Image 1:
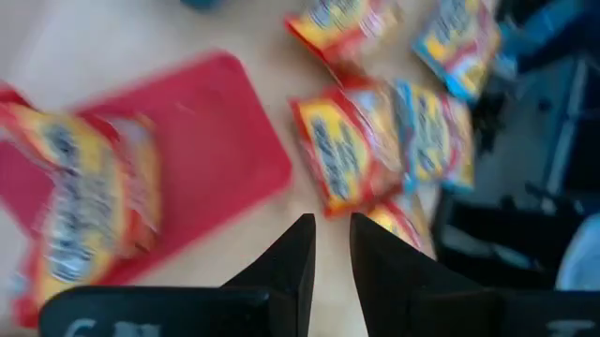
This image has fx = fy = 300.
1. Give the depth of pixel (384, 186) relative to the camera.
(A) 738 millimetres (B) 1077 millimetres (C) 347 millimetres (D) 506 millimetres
C
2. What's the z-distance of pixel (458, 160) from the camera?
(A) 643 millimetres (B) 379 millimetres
B
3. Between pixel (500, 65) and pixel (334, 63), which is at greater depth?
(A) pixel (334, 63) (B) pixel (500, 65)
B
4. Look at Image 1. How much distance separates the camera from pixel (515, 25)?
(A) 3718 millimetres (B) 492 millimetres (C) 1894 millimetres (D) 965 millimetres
B
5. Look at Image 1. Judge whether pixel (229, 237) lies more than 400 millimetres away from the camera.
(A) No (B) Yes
A
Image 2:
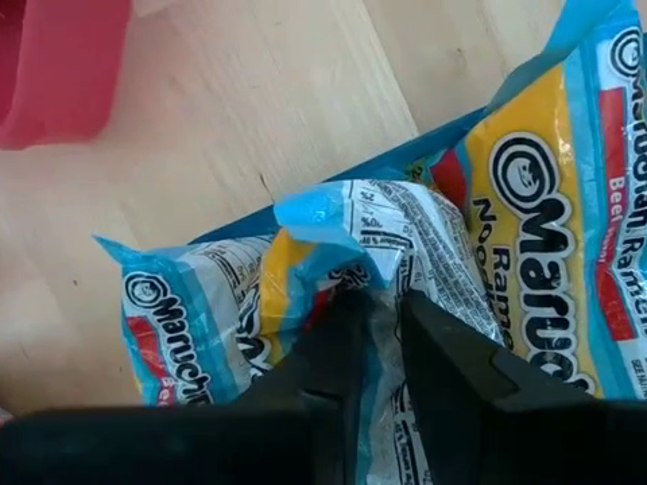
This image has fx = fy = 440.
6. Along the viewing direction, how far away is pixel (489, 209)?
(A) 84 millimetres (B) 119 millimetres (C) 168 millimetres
B
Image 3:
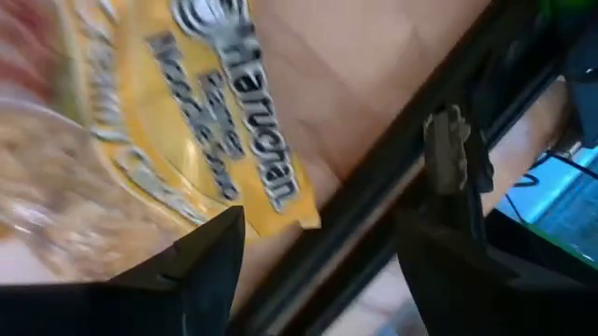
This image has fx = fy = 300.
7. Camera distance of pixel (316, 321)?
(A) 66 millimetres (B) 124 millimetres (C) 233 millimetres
C
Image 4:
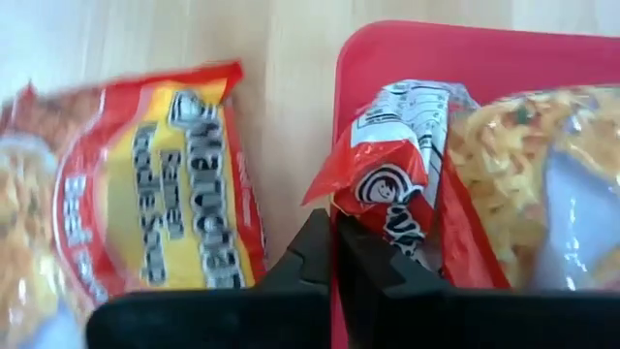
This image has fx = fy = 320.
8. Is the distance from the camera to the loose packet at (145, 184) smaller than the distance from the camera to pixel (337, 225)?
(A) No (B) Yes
A
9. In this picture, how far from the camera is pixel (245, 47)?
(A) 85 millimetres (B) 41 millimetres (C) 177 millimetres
C
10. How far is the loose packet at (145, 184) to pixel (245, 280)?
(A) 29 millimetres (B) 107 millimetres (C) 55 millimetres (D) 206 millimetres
C
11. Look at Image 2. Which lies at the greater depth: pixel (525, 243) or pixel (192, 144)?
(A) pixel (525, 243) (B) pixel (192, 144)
B
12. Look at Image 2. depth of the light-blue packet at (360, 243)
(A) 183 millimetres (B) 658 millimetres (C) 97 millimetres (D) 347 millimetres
C
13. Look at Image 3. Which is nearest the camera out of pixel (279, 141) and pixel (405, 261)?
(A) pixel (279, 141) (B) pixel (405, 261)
B
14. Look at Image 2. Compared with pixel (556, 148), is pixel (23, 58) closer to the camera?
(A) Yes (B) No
B
